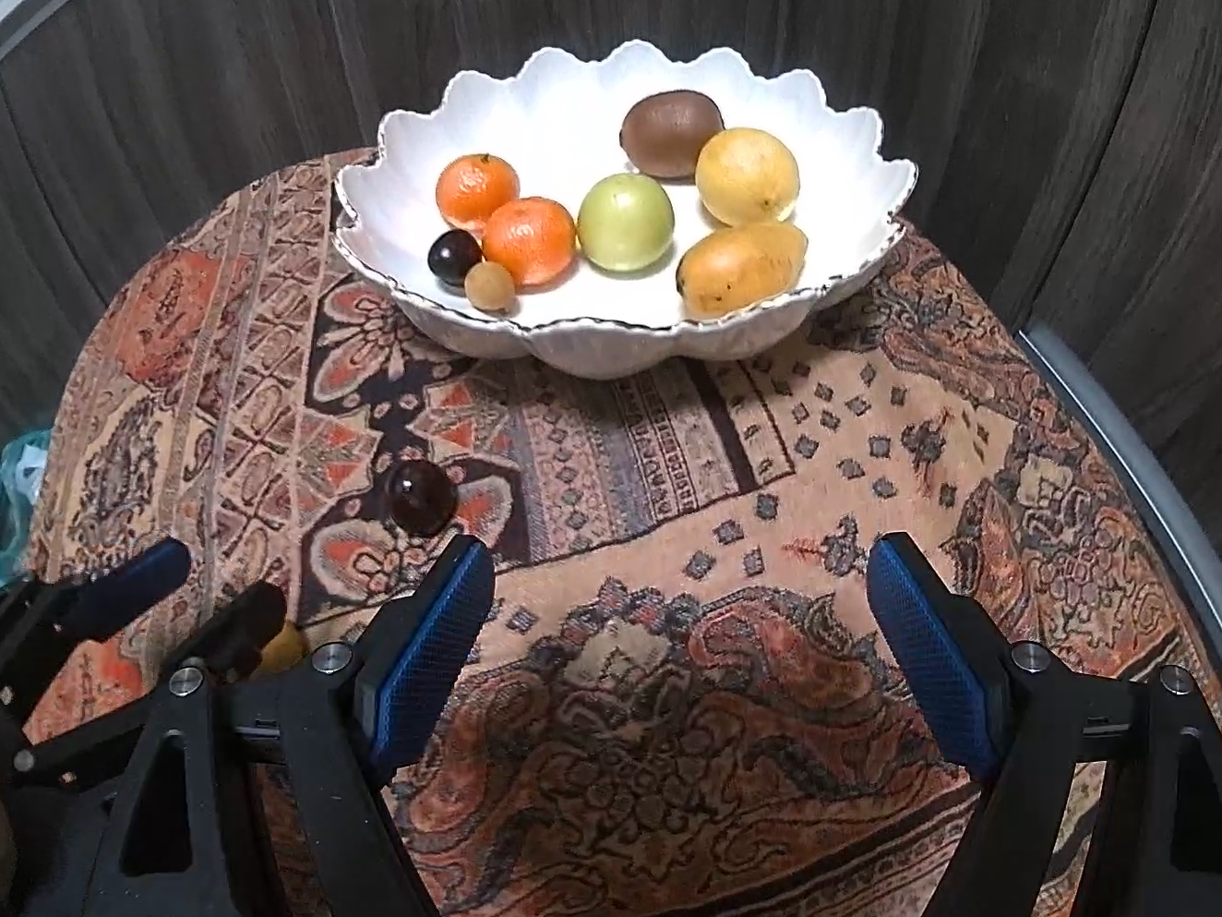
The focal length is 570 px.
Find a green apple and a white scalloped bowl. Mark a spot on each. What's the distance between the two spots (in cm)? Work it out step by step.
Green apple: at (625, 223), depth ≈ 25.2 cm
White scalloped bowl: at (394, 144), depth ≈ 27.0 cm
Offset in the image plane ≈ 14.8 cm
Depth offset = 27.0 − 25.2 = 1.8 cm
Total distance = √(offset in the image plane² + depth offset²) = √(14.8² + 1.8²) = 14.9 cm
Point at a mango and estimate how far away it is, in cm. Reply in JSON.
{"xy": [742, 270], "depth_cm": 21.6}
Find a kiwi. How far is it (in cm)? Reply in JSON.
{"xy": [671, 131], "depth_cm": 30.2}
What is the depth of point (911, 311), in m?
0.26
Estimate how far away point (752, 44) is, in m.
0.52
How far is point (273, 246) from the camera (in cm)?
30.6
